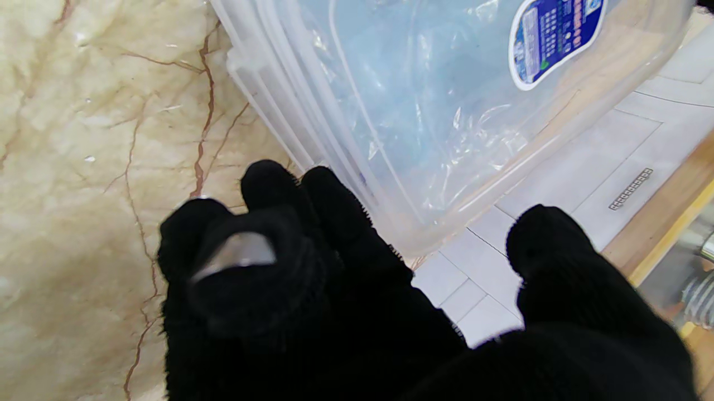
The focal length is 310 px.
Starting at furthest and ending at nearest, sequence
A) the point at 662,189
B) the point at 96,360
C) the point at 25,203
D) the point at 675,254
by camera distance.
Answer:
the point at 662,189, the point at 675,254, the point at 96,360, the point at 25,203

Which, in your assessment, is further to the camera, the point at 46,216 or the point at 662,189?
the point at 662,189

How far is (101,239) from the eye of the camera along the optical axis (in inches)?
6.37

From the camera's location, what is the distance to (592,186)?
37.8 cm

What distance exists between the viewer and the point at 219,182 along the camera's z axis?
0.595ft

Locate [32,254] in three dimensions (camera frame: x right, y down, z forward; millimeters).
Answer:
(-160, 27, 147)

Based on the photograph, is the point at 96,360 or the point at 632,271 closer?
the point at 96,360

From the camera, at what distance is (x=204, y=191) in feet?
0.586

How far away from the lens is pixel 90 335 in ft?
0.607

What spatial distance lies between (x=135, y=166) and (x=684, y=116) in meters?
0.623

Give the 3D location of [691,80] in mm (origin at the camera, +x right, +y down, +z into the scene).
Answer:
(501, -179, 444)

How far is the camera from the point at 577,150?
0.420 m

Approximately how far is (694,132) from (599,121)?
10.3 cm

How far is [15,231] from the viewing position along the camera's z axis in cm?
14.0

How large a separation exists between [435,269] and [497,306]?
0.250 feet

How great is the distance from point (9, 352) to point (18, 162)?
117 millimetres

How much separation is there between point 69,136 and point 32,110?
0.048 feet

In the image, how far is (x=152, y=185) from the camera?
162mm

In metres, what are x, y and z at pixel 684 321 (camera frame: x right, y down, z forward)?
(0.279, 0.104, 0.253)

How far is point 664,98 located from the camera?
436 mm

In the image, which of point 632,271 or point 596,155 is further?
point 596,155

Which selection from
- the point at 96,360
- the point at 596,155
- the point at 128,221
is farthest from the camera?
the point at 596,155

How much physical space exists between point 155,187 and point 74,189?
0.033 metres
